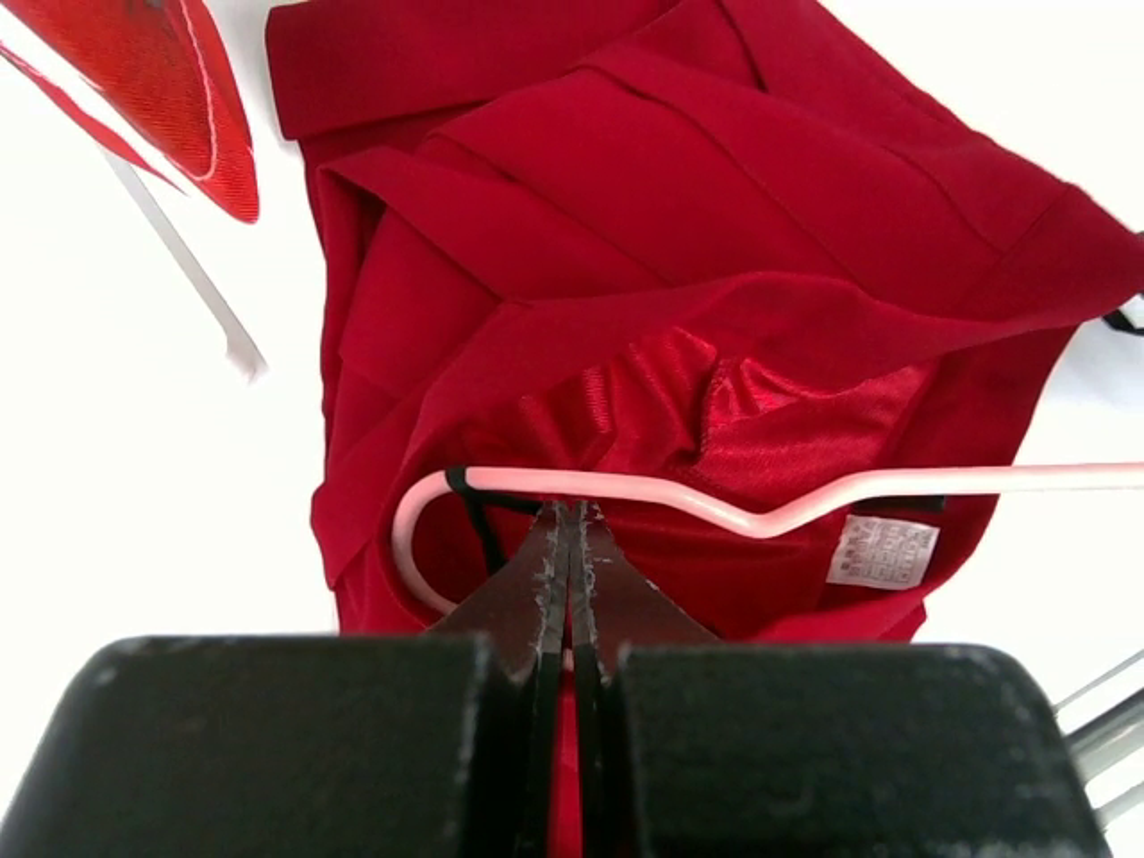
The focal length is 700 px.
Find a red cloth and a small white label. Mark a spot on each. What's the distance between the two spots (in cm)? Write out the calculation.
Red cloth: at (681, 242), depth ≈ 25.7 cm
Small white label: at (883, 553), depth ≈ 26.3 cm
Gap in the image plane ≈ 13.9 cm
Depth gap = 26.3 − 25.7 = 0.6 cm
Straight-line distance = √(gap in the image plane² + depth gap²) = √(13.9² + 0.6²) = 13.9 cm
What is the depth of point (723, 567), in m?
0.262
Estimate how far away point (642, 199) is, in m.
0.254
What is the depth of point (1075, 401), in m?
0.286
